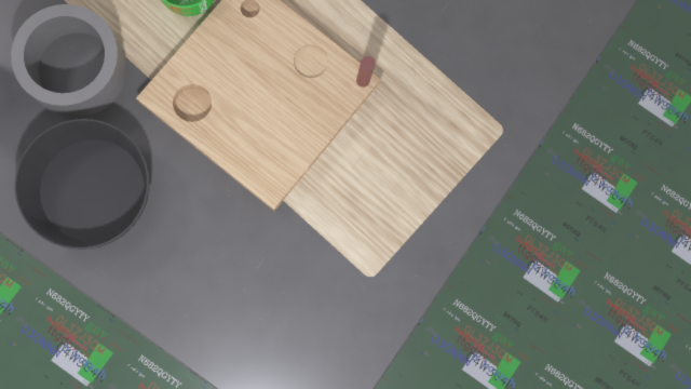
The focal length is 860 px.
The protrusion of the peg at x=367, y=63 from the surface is 2 inches.
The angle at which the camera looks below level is 81°.
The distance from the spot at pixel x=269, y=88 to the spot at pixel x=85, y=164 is 8 inches.
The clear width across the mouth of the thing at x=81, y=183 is 5 inches.
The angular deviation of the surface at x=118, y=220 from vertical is 90°.
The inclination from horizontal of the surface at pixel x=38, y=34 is 89°.
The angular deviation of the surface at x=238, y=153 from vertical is 90°.
